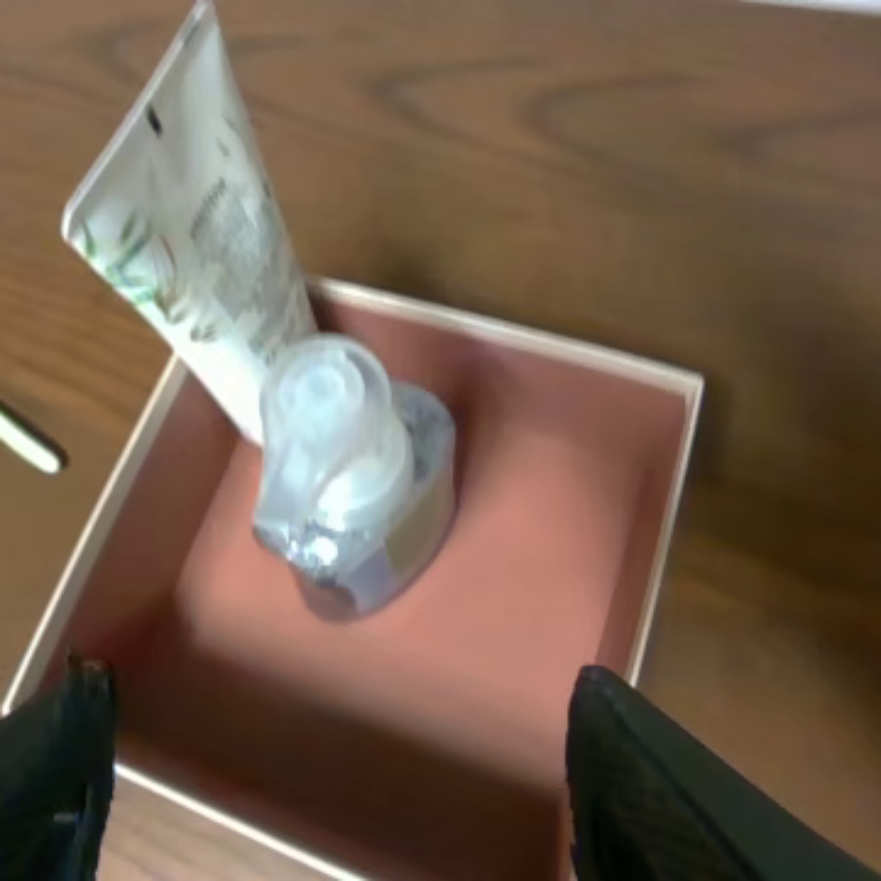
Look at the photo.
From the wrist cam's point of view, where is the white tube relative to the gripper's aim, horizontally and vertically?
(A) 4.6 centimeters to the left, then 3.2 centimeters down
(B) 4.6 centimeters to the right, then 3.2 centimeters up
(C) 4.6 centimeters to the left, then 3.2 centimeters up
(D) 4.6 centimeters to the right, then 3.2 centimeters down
(C)

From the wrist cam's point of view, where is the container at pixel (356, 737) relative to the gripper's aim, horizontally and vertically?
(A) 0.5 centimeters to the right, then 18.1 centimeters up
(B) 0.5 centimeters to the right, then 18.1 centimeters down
(B)

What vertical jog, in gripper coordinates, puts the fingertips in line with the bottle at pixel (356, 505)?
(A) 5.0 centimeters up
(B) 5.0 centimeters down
(B)

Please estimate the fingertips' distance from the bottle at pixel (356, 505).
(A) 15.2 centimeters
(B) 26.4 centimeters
(A)

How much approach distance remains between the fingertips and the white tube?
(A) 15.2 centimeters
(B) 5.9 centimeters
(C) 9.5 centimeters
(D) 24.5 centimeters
(A)

